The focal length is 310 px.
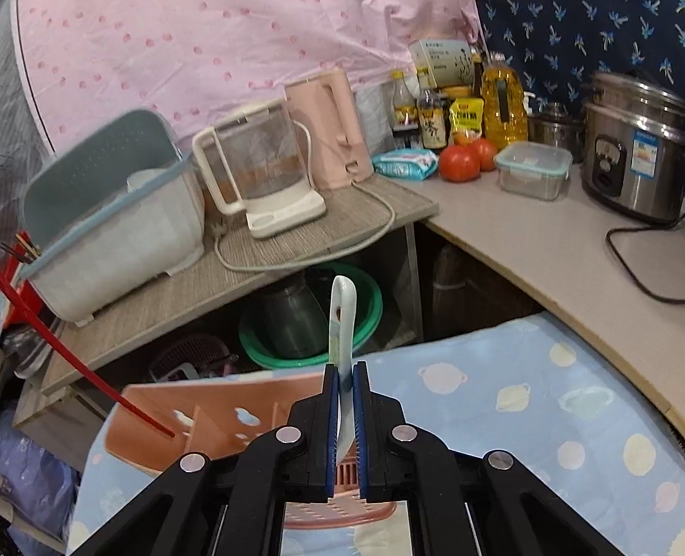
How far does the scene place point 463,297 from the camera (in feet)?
2.320

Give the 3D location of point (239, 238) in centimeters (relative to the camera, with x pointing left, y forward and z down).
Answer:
(18.9, 54.5, -7.4)

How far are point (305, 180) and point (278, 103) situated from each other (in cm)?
15.5

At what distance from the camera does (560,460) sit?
0.187 metres

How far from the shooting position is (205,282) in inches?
17.75

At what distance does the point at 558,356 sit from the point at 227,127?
576 millimetres

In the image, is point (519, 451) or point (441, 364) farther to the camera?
point (441, 364)

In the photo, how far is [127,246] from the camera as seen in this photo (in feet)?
1.375

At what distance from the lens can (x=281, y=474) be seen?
0.061m

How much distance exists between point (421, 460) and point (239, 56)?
2.566 feet

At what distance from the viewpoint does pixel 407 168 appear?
639mm

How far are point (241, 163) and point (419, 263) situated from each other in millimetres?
451

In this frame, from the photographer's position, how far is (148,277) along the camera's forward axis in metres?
0.482

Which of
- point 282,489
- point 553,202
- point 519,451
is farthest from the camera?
point 553,202

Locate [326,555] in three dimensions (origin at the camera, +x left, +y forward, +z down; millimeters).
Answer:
(14, 176, 224)

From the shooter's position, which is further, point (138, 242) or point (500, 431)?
point (138, 242)

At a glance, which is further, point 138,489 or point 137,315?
point 137,315

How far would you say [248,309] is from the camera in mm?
687

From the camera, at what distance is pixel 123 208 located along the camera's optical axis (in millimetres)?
381

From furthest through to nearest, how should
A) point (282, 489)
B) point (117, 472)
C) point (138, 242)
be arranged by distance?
point (138, 242) > point (117, 472) > point (282, 489)

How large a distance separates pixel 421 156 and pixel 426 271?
26.8cm

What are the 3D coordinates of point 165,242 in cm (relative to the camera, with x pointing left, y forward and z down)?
(29.4, 45.2, -6.2)

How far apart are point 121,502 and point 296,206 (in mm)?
524
